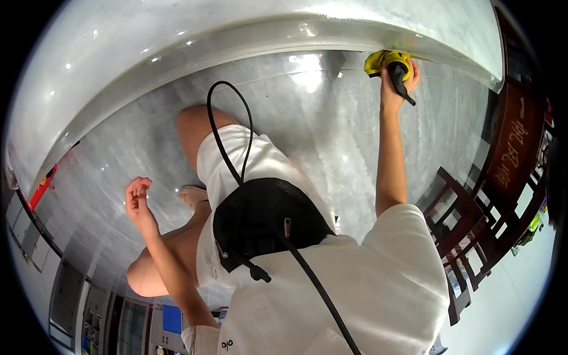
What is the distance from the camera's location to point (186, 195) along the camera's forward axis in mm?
657

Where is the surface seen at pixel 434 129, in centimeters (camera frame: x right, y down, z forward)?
(71.7, -25.5, 61.0)

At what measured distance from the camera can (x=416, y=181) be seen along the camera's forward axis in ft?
2.600

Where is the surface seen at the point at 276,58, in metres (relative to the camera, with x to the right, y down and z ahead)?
(-0.020, -0.363, 0.439)

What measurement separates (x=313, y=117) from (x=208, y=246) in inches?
19.24

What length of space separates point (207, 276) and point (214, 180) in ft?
0.771

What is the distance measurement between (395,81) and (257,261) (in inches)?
15.82

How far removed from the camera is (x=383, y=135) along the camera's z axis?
32.9 cm

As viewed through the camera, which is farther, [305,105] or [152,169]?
[152,169]

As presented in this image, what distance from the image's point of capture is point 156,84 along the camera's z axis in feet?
0.994

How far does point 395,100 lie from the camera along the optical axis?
290mm

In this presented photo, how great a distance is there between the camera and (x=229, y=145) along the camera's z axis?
36.9cm

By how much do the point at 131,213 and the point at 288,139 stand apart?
1.666 feet

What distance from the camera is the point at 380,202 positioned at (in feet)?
1.134

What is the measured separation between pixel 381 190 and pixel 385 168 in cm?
4.9

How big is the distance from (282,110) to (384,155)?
0.337 meters

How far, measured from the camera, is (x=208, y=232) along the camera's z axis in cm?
41.5

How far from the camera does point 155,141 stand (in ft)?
1.757

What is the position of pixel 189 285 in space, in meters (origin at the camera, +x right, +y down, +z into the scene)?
(-0.212, 0.230, 0.324)
